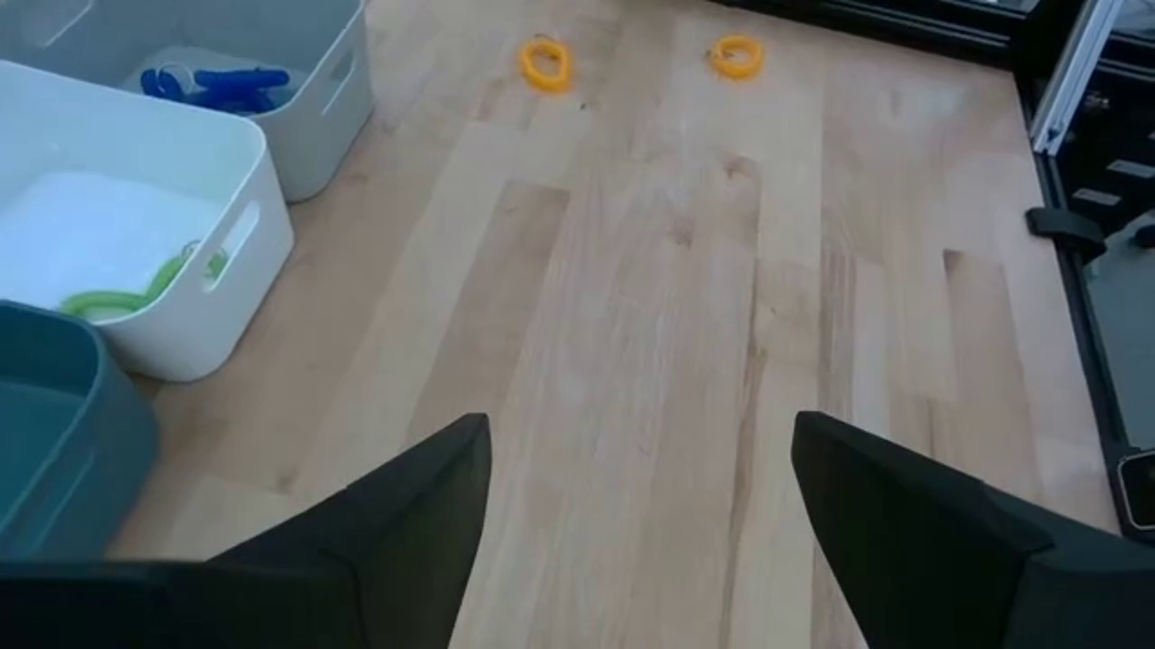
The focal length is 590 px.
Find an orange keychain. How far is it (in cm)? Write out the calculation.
Position in the image: (731, 69)
Edge pixels: (710, 56), (762, 56)
Size in pixels = 762 - 710 = 52 px
Physical size ≈ 4.7 cm
Depth = focal length * physical size / size in pixels = 590 * 4.7 / 52 = 53.3 cm
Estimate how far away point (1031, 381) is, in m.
0.38
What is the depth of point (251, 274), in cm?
33.3
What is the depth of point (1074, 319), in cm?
41.2
